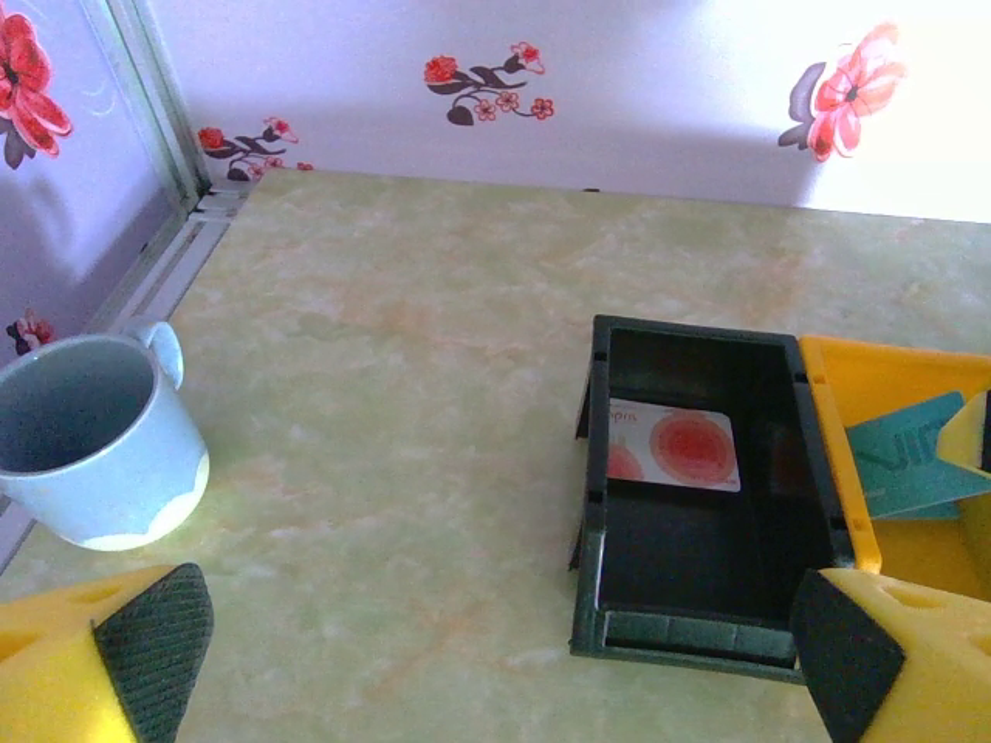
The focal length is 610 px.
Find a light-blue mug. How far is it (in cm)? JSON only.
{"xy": [104, 460], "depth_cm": 28.1}
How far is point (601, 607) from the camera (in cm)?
28.0
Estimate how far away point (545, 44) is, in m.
0.498
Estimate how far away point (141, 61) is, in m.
0.530
